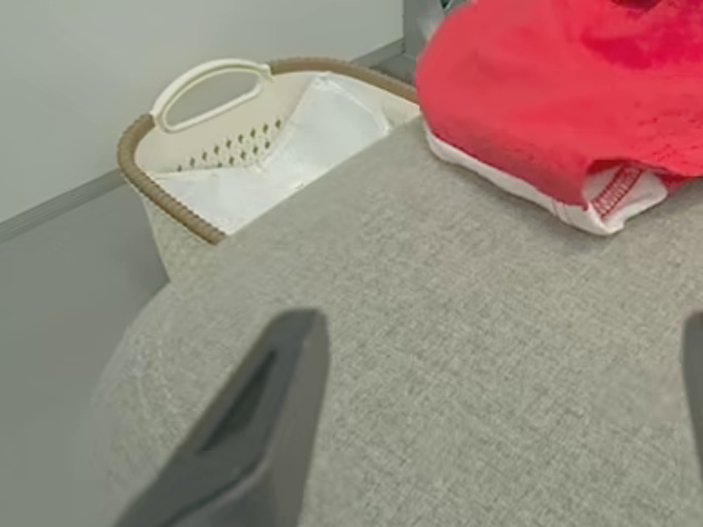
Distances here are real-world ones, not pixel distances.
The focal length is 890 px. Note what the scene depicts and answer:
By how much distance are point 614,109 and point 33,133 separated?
1.877ft

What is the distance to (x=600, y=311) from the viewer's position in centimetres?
24.3

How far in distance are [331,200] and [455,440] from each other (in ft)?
0.366

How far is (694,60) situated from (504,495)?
7.21 inches

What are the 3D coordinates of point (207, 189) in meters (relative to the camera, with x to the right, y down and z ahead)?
(-0.116, -0.062, 0.777)

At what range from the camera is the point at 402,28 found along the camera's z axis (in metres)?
0.990

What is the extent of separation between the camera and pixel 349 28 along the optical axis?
37.03 inches

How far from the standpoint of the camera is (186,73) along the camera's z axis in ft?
2.586

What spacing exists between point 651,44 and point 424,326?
0.478 ft

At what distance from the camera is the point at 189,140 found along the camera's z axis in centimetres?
79.6

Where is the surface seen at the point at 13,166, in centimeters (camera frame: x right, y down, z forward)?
(-26.3, -7.7, 74.9)

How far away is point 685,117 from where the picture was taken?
28.1 cm

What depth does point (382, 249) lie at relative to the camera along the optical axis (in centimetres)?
27.6

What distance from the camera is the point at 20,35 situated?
0.699 m

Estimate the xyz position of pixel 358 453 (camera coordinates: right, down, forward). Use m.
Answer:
(0.003, 0.048, 0.226)

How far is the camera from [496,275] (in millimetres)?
260
